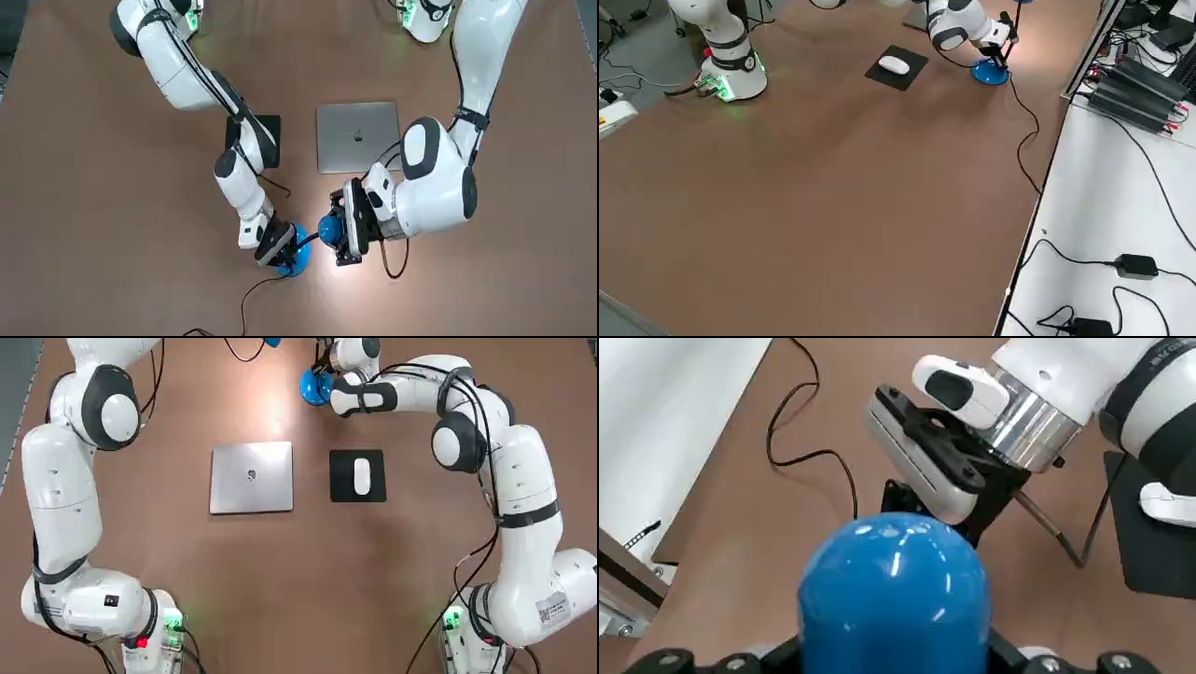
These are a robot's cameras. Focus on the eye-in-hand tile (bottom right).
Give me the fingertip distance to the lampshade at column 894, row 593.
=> The fingertips are 5.4 cm from the lampshade at column 894, row 593.
